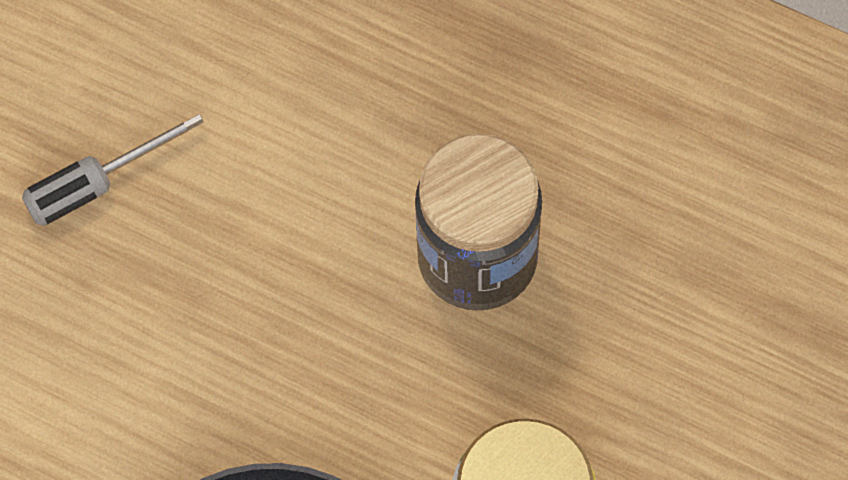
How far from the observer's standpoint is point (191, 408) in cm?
128.7

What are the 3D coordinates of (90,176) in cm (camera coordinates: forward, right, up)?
(131.1, -17.8, 3.4)

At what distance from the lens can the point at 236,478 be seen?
48.75 inches

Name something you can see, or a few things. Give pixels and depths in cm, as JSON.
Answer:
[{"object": "jar", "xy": [478, 222], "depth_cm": 121.4}]

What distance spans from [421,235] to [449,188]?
1.46 inches

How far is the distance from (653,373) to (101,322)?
0.29 m

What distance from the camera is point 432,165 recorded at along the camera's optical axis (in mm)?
1225

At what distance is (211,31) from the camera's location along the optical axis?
1.36 metres

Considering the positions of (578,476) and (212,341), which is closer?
(578,476)

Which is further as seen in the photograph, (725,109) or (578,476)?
(725,109)

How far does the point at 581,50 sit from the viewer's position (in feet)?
4.45

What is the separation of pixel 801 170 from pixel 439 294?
21.0 centimetres

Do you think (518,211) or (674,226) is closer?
(518,211)

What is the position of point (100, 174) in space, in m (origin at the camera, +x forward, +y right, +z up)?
(1.312, -0.173, 0.035)

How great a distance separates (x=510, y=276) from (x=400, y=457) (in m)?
0.11

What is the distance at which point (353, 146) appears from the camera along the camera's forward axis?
4.393 ft

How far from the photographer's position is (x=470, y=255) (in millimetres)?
1227

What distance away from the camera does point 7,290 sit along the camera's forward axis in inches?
51.65
